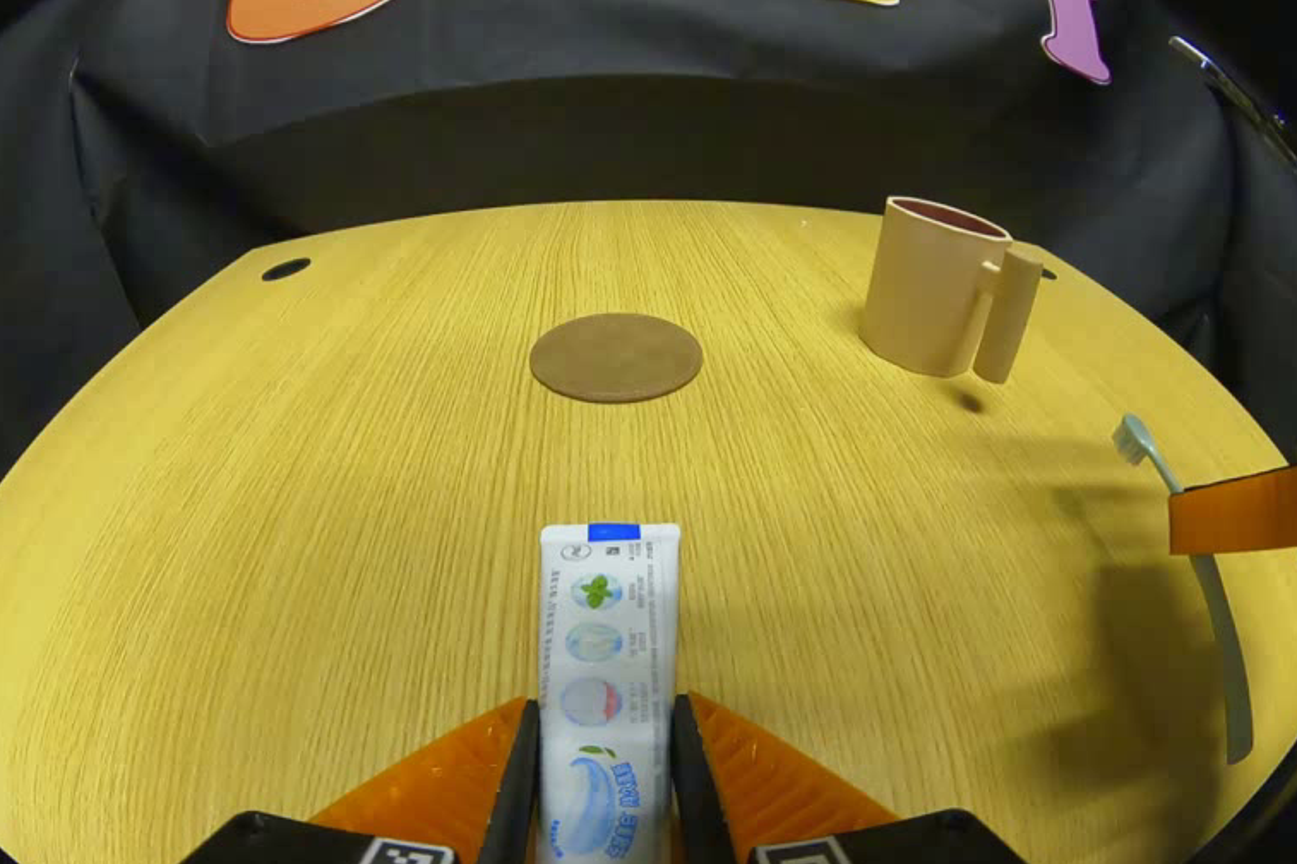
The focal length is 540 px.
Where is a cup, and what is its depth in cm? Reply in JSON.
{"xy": [943, 307], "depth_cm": 21.8}
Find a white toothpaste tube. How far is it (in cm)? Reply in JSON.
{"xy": [607, 717], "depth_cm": 12.1}
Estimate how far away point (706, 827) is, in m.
0.079
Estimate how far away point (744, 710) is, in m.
0.135
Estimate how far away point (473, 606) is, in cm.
15.9
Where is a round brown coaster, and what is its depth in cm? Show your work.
Position in the image: (615, 357)
Edge pixels: (530, 358), (703, 358)
Apparent span = 703 - 530 = 173 px
Real span ~ 8.4 cm
Distance = focal length * real span / apparent span = 540 * 8.4 / 173 = 26.2 cm
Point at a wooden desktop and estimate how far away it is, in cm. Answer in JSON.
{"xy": [278, 546], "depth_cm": 17.4}
